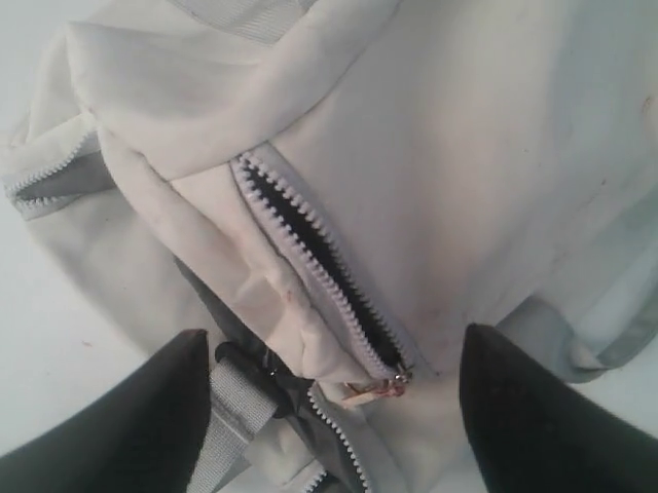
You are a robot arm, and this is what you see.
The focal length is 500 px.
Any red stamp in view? No
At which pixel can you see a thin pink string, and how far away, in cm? Not found
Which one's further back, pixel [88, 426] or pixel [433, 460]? Pixel [433, 460]
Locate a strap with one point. [240, 394]
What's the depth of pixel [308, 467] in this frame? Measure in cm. 25.8 centimetres
